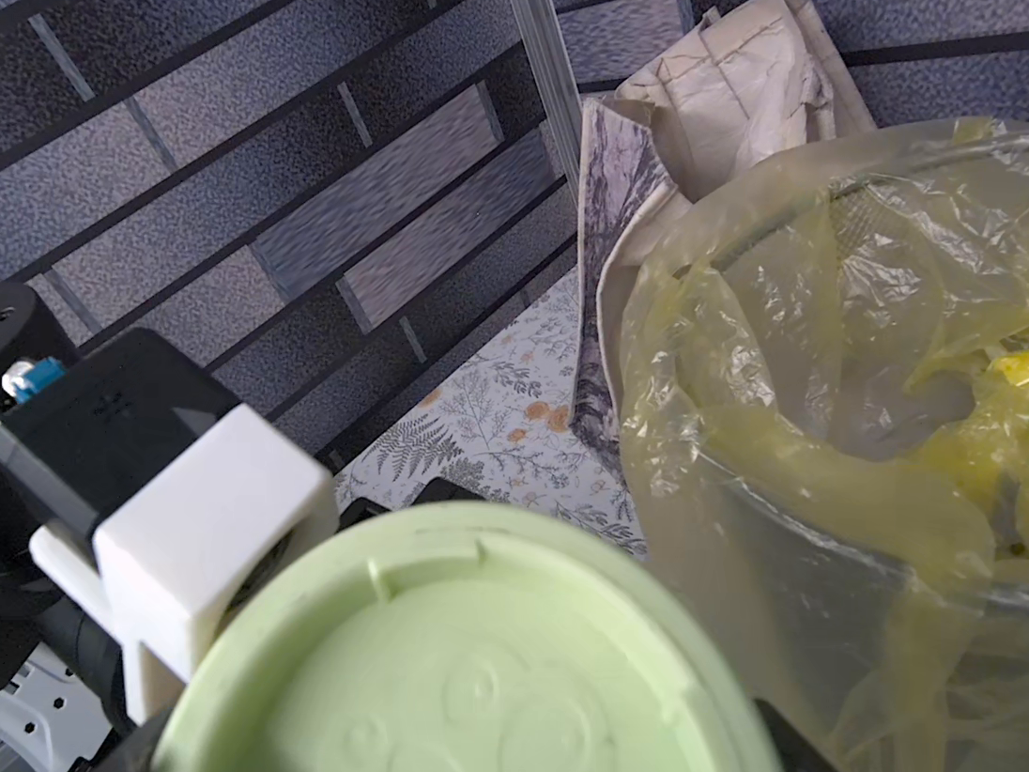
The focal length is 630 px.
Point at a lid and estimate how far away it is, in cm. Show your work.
Location: (467, 744)
Endpoints: (170, 720), (759, 720)
Size in the image = 759 - 170 = 589 px
True size ≈ 7.5 cm
Depth = focal length × true size / size in the image = 630 × 7.5 / 589 = 8.0 cm
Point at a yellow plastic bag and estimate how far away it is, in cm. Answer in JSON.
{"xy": [986, 345], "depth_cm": 28.4}
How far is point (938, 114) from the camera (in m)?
0.56
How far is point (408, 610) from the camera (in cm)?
9.3
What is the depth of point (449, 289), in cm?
88.1
